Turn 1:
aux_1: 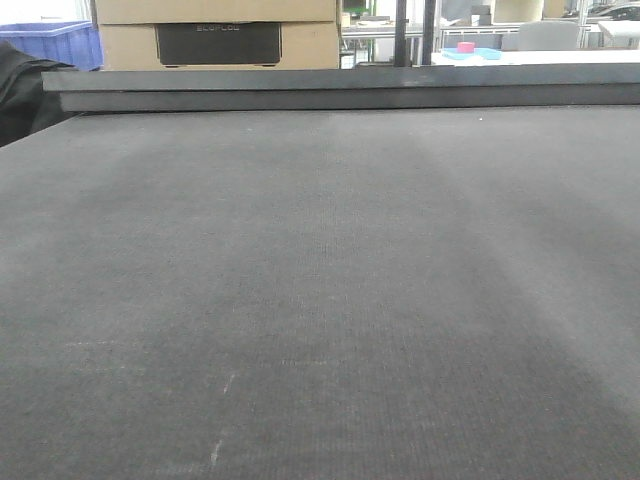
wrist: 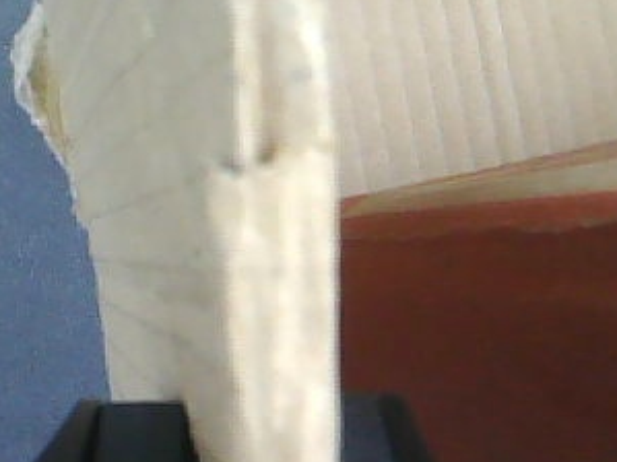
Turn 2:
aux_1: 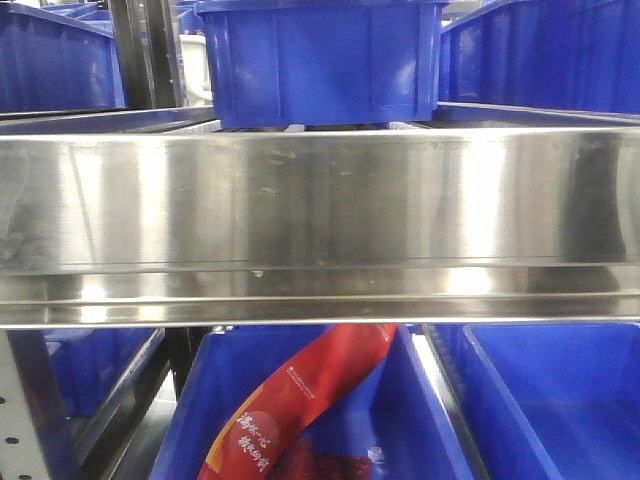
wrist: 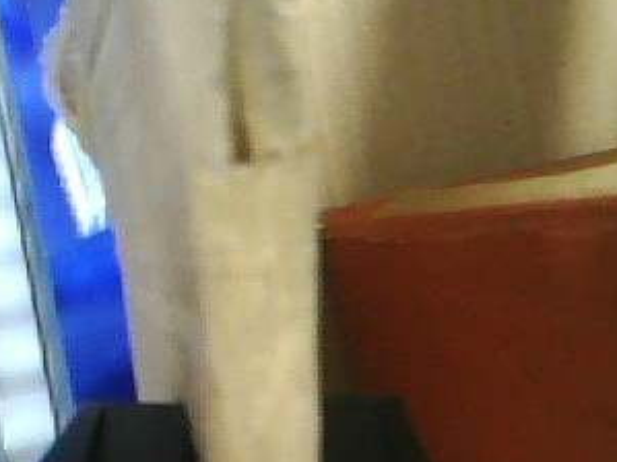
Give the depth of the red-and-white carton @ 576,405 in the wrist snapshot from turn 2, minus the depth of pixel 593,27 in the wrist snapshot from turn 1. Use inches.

-6.0 in

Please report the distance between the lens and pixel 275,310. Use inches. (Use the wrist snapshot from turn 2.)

3.0 in

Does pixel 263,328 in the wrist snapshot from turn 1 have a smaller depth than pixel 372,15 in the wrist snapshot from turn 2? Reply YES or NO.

YES

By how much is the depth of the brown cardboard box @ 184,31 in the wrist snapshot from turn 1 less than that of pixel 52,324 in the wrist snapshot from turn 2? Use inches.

14.0 in

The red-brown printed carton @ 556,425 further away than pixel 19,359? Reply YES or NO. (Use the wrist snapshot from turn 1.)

NO

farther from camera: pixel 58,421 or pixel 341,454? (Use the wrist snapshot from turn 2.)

Pixel 58,421

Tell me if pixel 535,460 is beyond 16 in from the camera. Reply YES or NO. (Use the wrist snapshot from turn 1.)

NO

